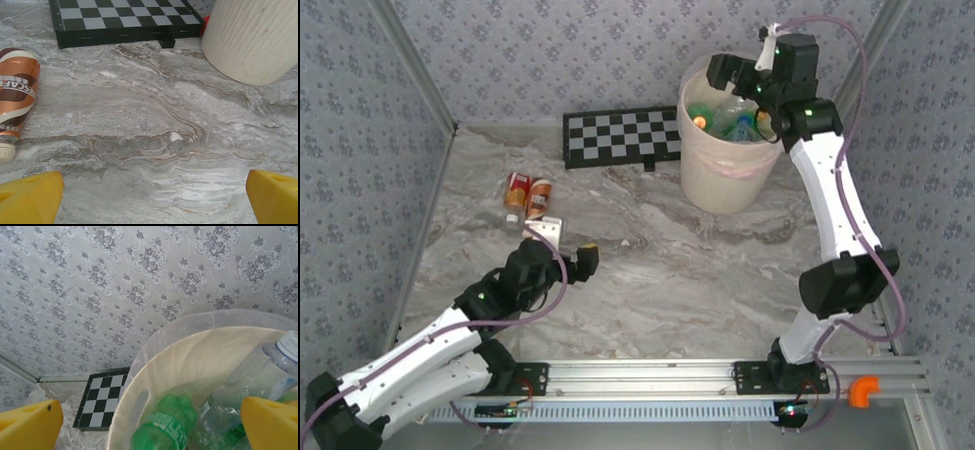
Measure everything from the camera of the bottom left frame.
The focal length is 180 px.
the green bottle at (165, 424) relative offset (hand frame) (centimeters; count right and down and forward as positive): (1.8, 11.2, 8.1)
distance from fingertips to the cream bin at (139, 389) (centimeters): 16.3
